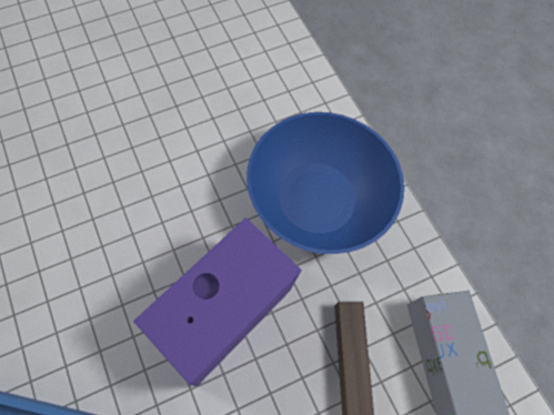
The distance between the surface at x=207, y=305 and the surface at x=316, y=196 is 5.9 in.
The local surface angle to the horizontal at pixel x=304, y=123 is 68 deg.
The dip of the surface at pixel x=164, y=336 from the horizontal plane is 0 deg.
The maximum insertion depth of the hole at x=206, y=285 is 0.3 in.
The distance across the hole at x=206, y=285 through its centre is 0.7 in.
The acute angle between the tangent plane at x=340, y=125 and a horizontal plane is 68 deg.
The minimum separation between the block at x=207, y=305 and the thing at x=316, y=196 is 0.5 in.
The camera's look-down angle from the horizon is 67 deg.
